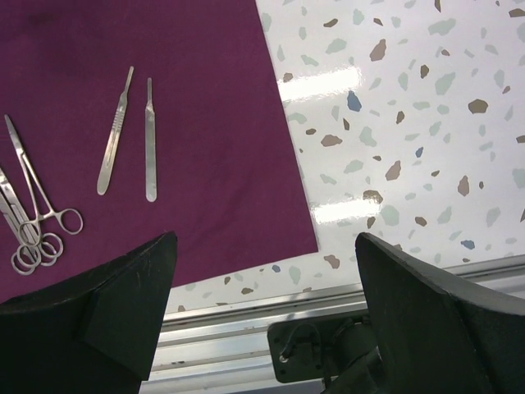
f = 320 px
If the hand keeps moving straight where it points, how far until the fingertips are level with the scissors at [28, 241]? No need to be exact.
11 centimetres

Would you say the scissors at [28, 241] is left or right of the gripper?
Left

